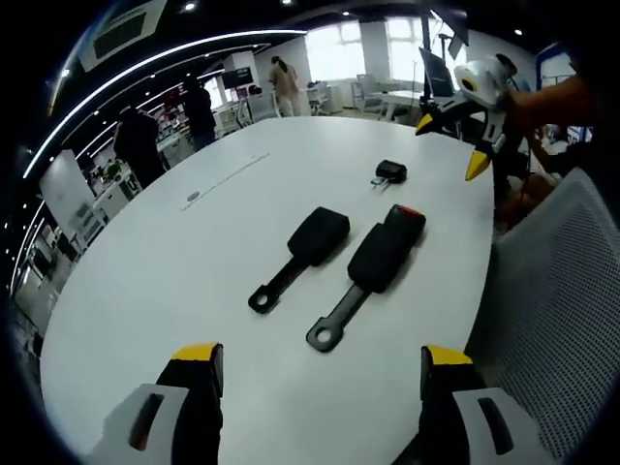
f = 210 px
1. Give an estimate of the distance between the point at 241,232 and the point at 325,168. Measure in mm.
222mm
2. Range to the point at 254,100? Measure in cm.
291.0cm
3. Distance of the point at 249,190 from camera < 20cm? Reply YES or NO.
NO
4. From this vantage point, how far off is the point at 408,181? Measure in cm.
34.2cm
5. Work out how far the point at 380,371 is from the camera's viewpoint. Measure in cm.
15.6cm
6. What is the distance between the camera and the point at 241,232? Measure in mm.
305mm
